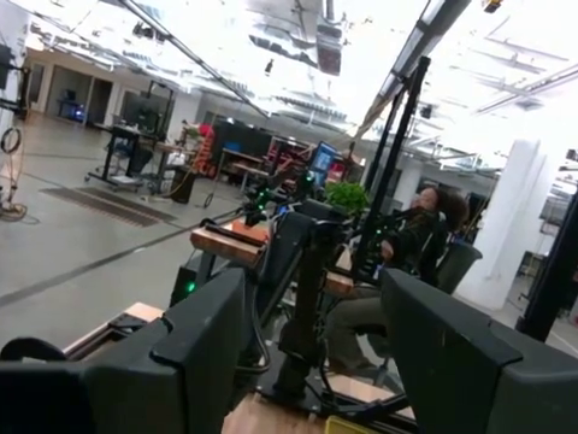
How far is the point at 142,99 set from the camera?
5525 mm

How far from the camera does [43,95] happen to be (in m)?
5.64

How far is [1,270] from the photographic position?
2659mm

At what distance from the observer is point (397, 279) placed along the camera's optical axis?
95mm

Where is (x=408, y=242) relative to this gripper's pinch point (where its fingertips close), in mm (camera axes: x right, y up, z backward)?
(607, -114, -1903)

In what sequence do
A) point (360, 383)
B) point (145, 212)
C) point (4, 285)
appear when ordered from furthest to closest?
1. point (145, 212)
2. point (4, 285)
3. point (360, 383)

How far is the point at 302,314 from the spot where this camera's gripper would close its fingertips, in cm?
62.7

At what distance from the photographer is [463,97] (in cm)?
504.7

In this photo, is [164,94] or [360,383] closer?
[360,383]

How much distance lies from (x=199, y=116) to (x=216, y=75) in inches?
25.34

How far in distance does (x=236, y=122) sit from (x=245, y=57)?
2.937 feet

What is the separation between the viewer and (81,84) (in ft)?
18.43

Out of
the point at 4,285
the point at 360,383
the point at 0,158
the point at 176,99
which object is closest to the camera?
the point at 360,383

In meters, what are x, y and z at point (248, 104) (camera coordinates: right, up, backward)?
(-0.575, 1.596, -5.540)

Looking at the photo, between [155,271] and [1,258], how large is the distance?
3.729ft

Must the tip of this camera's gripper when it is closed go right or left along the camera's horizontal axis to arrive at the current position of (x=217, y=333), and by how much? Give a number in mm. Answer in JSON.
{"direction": "left", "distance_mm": 23}

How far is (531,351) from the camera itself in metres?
0.06

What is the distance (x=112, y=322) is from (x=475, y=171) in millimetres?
5371

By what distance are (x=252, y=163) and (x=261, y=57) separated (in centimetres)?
147.3

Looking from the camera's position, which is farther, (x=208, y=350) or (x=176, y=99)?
(x=176, y=99)

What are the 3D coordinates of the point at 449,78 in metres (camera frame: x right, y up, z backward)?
(2.057, 1.764, -5.005)

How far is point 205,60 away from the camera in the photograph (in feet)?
17.89

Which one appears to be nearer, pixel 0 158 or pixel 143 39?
pixel 0 158

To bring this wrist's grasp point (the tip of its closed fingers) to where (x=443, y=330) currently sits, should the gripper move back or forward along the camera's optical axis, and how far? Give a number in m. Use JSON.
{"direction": "back", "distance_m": 0.037}

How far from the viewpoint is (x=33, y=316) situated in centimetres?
225.6

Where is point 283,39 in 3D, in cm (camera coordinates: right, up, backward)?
(-7.5, 238.9, -524.9)

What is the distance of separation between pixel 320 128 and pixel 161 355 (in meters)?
5.64
